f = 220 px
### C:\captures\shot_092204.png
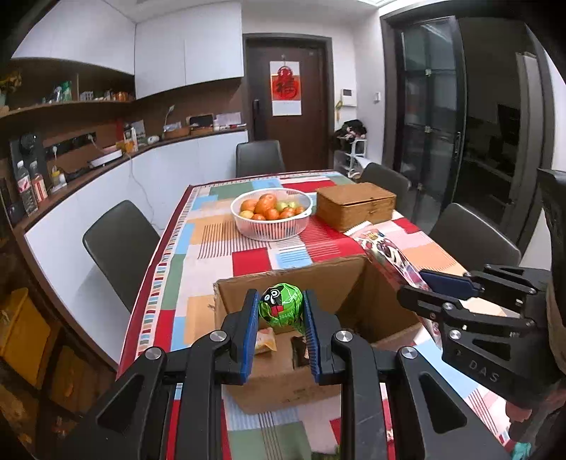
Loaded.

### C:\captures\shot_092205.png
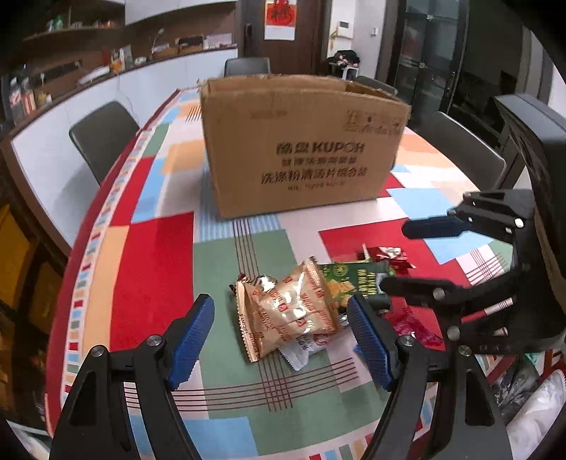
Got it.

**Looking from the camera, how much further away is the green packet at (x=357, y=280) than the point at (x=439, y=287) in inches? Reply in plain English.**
Relative to the point at (x=439, y=287), the green packet at (x=357, y=280) is further back by 3.4 in.

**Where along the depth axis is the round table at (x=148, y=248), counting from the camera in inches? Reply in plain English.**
The depth of the round table at (x=148, y=248) is 9.0 in.

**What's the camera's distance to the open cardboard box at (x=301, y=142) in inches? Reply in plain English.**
The distance from the camera to the open cardboard box at (x=301, y=142) is 7.9 in.

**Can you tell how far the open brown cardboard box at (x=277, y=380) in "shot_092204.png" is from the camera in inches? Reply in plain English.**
From where the picture was taken, the open brown cardboard box at (x=277, y=380) in "shot_092204.png" is about 6.6 in away.

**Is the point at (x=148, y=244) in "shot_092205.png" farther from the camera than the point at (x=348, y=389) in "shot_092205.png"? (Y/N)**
Y

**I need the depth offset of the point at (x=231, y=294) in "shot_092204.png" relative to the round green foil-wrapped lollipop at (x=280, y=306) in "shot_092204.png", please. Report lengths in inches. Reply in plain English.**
The depth offset of the point at (x=231, y=294) in "shot_092204.png" relative to the round green foil-wrapped lollipop at (x=280, y=306) in "shot_092204.png" is 7.1 in.

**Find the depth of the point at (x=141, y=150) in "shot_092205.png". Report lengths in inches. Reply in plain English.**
The distance between the lens and the point at (x=141, y=150) in "shot_092205.png" is 15.4 in.

